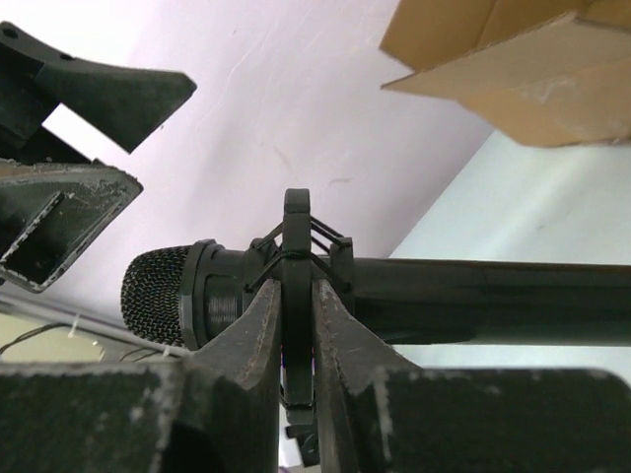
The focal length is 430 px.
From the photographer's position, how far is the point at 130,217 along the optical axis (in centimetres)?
63.3

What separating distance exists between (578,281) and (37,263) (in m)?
0.241

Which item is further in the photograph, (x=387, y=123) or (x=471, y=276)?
(x=387, y=123)

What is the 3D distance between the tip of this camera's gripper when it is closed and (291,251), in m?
0.015

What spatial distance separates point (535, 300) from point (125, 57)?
1.750 ft

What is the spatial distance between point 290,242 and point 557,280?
104mm

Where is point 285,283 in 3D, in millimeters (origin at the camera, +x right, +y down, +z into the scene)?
(-10, 15, 135)

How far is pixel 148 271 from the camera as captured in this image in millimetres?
180

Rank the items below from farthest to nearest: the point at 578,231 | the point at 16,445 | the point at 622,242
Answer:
the point at 578,231, the point at 622,242, the point at 16,445

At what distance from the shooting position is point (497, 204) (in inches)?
20.66

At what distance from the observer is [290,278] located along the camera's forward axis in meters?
0.136

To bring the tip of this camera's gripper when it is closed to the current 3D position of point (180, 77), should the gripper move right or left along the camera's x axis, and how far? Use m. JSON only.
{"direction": "left", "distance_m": 0.073}

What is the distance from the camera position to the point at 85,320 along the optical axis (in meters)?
0.699

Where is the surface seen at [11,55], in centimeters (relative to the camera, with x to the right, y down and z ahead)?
(-17.9, -10.6, 24.1)

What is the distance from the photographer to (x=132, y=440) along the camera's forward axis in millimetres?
30

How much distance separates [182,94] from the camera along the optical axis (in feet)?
0.825

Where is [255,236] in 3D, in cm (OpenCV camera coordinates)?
(-9.8, -0.1, 69.0)

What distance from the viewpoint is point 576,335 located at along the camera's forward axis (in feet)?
0.537

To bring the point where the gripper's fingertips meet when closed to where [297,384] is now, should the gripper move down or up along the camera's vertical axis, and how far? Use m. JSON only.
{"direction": "down", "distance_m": 0.027}

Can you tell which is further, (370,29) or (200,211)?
(200,211)

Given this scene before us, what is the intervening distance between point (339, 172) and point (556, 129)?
0.978 ft

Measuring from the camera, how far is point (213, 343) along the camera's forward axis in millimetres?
88

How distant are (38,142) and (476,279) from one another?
258 mm

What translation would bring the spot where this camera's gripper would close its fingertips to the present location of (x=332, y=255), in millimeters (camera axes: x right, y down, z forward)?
(12, -11, 8)

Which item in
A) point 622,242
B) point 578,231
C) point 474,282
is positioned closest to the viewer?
point 474,282

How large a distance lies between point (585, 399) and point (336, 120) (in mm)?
597

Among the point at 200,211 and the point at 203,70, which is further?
the point at 200,211
